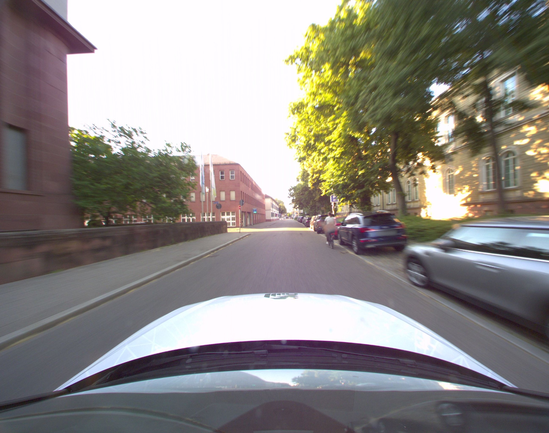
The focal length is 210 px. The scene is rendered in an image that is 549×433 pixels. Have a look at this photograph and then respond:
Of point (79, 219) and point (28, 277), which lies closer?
point (28, 277)

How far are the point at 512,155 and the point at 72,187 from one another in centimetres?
3071

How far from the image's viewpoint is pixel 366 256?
7.67 meters

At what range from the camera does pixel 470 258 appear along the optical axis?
3096 mm

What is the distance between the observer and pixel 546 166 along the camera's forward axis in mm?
15132

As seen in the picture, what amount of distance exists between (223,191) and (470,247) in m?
29.6

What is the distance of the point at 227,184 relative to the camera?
98.9ft

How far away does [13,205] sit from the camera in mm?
6983

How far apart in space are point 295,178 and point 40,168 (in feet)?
138

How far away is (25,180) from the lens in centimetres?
773

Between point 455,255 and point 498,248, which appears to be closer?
point 498,248

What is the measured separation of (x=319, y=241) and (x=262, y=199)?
1855 inches

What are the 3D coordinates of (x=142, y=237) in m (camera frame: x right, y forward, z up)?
(-5.92, 8.97, -0.95)

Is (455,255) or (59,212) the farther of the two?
(59,212)

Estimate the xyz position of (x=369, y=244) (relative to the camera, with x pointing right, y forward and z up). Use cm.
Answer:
(333, 751, -105)

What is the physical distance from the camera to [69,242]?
600cm

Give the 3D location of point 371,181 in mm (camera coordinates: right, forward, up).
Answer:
(7440, 16429, 2644)

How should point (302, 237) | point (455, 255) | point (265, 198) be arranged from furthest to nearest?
point (265, 198)
point (302, 237)
point (455, 255)

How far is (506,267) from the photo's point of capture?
8.41 feet

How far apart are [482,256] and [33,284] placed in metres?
8.76

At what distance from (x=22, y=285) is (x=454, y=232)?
892 cm

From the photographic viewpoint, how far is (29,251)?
5.12 metres

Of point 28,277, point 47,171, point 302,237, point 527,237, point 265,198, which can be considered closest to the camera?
point 527,237
